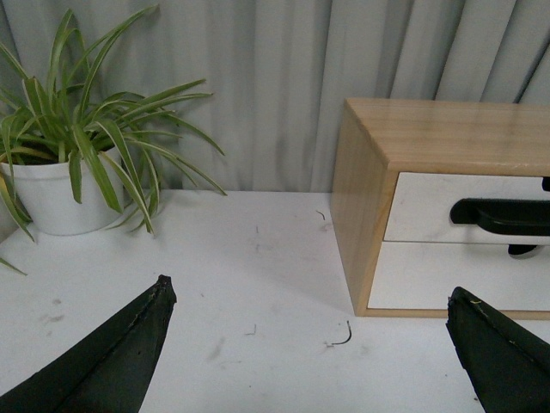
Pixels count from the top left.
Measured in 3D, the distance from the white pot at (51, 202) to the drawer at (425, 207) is 511 mm.
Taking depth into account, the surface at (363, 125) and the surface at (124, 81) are 412 mm apart.
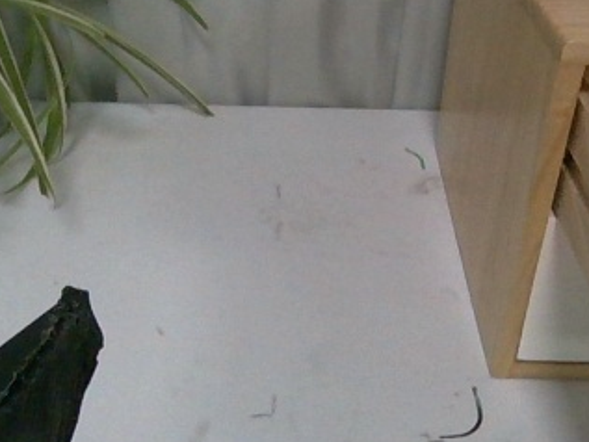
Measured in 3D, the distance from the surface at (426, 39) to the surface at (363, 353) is 310 mm.
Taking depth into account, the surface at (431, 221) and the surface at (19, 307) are 295 mm apart.
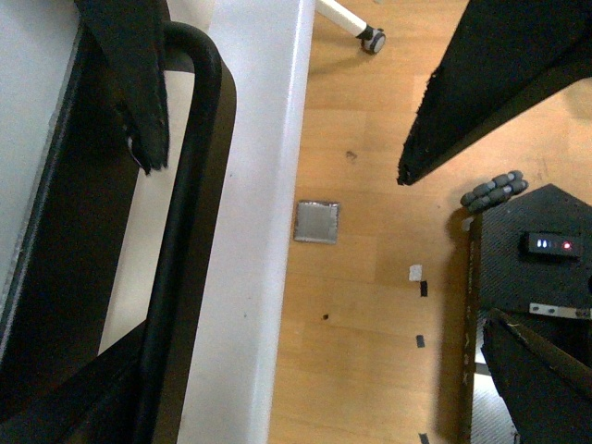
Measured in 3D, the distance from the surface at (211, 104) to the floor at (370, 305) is 929 mm.
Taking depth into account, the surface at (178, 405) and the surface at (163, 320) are 24 mm apart.
